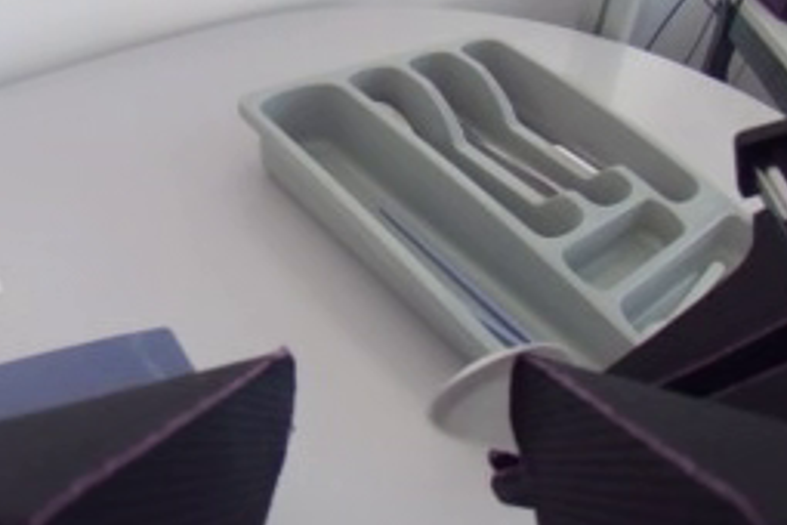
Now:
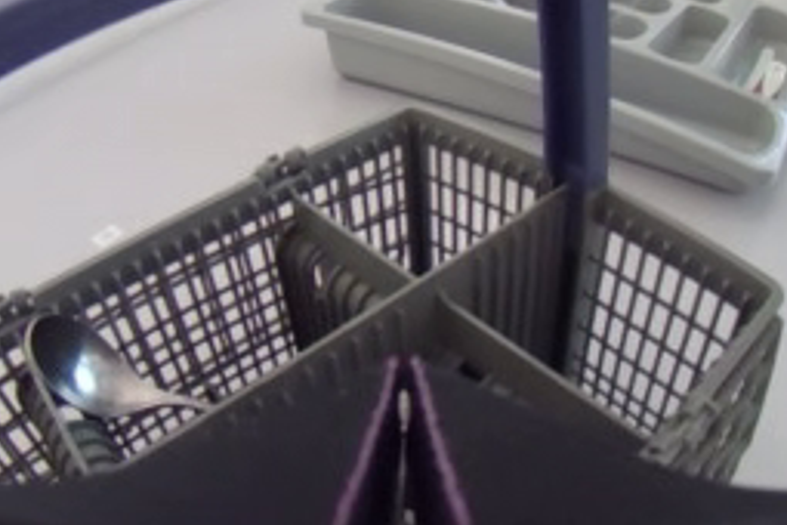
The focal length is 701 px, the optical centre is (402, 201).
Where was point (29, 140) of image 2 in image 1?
out of view
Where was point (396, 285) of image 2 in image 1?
out of view
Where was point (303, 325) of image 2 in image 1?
hidden
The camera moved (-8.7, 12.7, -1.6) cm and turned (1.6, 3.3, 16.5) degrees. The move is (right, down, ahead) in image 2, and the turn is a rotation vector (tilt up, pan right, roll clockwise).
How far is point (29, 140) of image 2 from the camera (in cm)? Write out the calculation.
Match in image 1: out of view, so can't triangulate
Estimated depth ≈ 50.7 cm
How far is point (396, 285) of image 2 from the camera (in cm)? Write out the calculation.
Match in image 1: out of view, so can't triangulate
Estimated depth ≈ 20.3 cm
